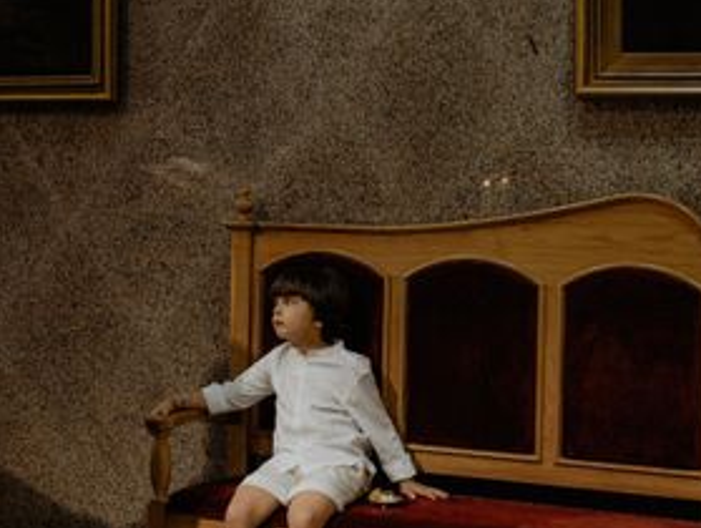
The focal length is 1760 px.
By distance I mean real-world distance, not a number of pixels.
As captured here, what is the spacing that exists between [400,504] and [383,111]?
1221 millimetres

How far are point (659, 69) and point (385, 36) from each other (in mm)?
850

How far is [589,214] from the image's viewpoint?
489 centimetres

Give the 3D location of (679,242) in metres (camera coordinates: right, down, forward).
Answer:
(0.88, -0.06, 4.77)

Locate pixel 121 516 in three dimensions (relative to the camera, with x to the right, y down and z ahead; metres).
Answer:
(-0.75, 0.83, 5.76)

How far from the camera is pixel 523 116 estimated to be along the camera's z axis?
514 centimetres

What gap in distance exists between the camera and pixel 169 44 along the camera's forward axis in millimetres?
5644

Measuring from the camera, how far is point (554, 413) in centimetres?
489

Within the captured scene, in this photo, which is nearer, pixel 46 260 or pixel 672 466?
pixel 672 466

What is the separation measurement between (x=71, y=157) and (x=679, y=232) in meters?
2.10

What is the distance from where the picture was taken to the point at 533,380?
16.2 ft

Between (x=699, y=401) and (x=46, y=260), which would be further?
(x=46, y=260)

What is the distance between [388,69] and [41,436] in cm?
173

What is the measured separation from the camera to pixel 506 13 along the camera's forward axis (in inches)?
203

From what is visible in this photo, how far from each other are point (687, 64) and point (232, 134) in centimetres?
145

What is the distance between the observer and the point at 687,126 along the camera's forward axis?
4947 mm

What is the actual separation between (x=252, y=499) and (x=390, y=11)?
152 cm

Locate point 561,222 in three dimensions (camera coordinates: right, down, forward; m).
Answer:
(0.59, -0.11, 4.92)

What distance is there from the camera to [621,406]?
482 cm

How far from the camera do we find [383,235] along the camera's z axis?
16.9 ft
